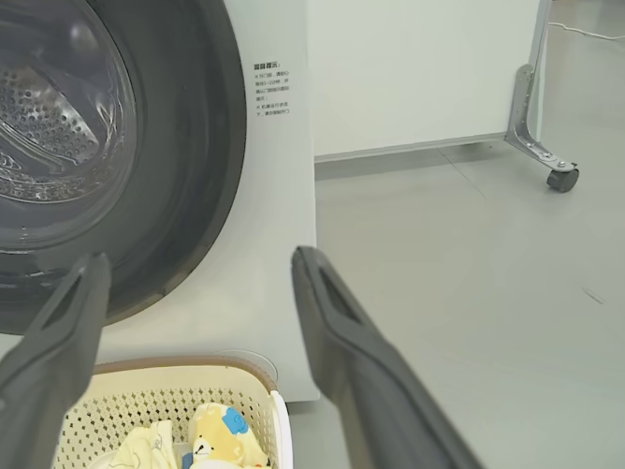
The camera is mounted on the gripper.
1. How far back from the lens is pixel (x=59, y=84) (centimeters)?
39.3 centimeters
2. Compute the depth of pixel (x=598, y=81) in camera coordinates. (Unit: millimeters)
1699 millimeters
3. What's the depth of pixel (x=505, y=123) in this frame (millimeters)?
1254 millimeters
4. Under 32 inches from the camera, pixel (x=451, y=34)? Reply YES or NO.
NO
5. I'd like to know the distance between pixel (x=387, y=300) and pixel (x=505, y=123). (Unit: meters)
0.644 meters
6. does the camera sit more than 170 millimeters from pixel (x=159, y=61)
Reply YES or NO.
YES
